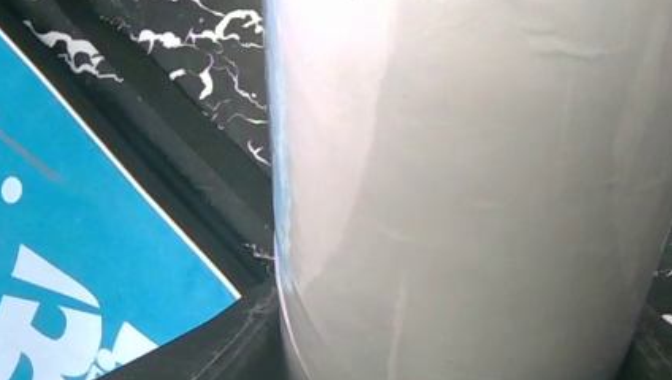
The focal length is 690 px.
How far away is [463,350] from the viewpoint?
83 mm

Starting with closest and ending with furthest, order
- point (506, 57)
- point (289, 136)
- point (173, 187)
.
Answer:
point (506, 57), point (289, 136), point (173, 187)

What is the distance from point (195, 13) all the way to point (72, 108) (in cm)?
9.0

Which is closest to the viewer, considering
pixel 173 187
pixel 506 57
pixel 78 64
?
pixel 506 57

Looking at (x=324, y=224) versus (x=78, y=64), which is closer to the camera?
(x=324, y=224)

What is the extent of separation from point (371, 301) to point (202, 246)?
308mm

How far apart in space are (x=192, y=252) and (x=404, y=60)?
330mm

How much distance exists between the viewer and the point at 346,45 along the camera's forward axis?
0.235ft

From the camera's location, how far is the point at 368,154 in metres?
0.07

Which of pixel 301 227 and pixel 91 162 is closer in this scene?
pixel 301 227

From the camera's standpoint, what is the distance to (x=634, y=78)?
0.07 m

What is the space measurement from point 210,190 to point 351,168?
1.065ft

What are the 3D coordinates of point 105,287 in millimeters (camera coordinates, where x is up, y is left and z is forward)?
(-56, 128, 415)

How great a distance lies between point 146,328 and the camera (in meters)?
0.40

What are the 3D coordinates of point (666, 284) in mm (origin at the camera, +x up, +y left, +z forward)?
(-42, -148, 288)

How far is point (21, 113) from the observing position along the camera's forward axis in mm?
438

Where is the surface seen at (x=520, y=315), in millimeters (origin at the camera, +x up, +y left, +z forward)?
(-15, -22, 80)

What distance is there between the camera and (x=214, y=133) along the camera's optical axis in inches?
15.44

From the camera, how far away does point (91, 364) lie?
42.2cm

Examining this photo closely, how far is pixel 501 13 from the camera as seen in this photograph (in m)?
0.06

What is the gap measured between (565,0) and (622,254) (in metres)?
0.03

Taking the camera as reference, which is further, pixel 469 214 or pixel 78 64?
pixel 78 64

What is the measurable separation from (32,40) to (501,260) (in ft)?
1.40
